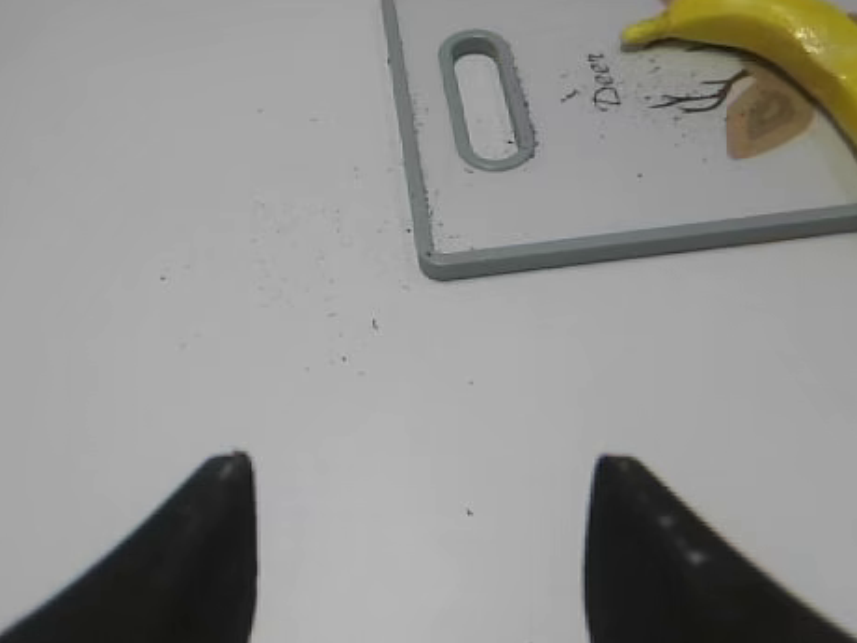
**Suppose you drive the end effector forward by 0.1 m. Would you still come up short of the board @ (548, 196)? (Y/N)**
Y

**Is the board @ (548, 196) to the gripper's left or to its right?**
right

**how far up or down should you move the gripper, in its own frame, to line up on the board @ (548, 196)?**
0.046 m down

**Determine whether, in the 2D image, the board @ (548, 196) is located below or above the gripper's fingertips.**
above

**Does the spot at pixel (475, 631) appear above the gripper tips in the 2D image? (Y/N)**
N

